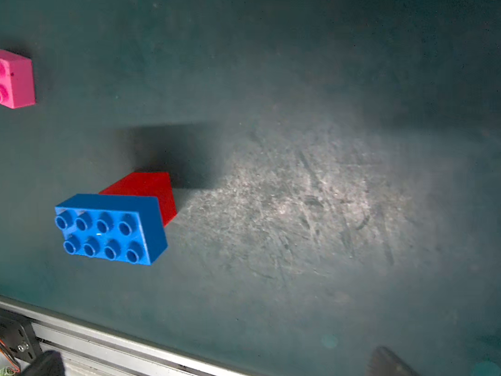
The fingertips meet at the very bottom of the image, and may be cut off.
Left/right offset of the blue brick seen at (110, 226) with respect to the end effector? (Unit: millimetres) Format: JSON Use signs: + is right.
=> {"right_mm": -54}
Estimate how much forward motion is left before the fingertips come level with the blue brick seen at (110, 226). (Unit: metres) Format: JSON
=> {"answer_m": 0.09}
